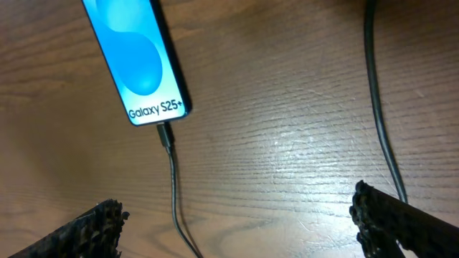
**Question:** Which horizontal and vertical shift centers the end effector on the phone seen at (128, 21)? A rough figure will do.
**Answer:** 84 mm to the left and 72 mm up

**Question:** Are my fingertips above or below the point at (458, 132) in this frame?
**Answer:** Below

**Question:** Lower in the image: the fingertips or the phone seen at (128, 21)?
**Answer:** The fingertips

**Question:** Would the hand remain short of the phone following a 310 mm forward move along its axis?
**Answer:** No

